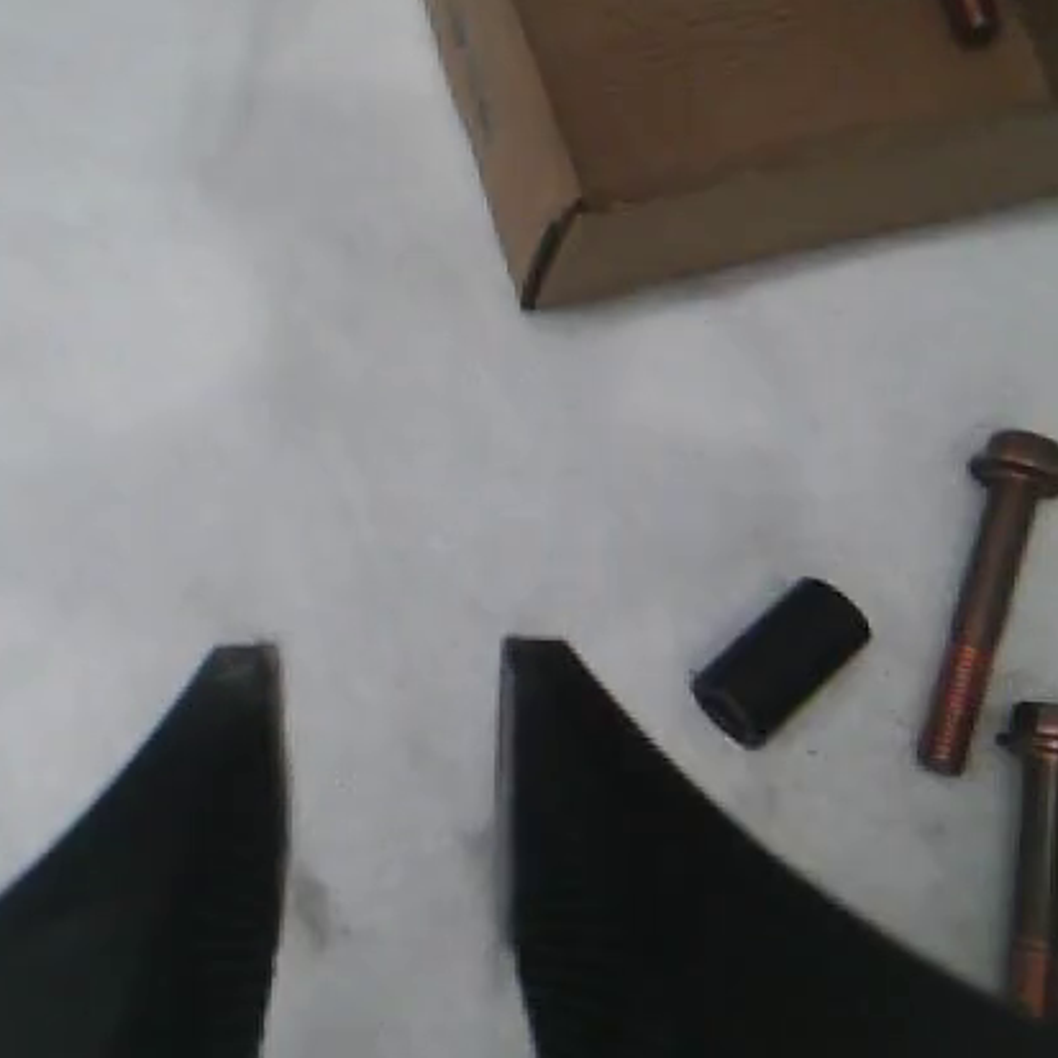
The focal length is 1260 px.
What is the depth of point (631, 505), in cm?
27.8
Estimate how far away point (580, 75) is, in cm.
31.3
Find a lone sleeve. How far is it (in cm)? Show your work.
Location: (782, 664)
Opposite edges: (714, 724), (846, 599)
Apparent size = sqrt((846 - 714)^2 + (724 - 599)^2) = 182 px
Physical size: about 3.7 cm
Depth = focal length * physical size / apparent size = 1260 * 3.7 / 182 = 25.6 cm
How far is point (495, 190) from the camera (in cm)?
28.9
